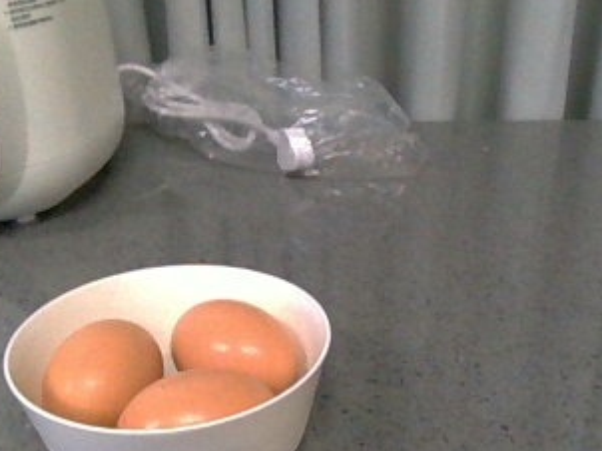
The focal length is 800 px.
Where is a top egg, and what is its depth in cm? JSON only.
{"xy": [222, 336], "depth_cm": 30.1}
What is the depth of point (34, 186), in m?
0.472
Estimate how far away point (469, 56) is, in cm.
70.2
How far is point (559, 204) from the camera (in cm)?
52.8
